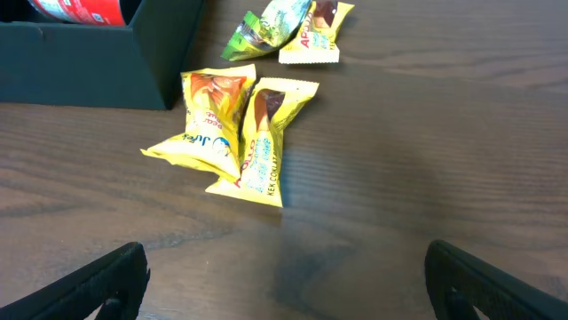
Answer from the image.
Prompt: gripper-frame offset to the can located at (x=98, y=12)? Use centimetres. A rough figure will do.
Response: left by 13 / up by 8 / forward by 15

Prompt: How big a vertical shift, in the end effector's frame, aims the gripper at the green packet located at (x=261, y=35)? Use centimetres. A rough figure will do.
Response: up by 7

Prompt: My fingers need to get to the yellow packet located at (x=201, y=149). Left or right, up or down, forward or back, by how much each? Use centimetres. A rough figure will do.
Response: left by 5 / up by 0 / forward by 10

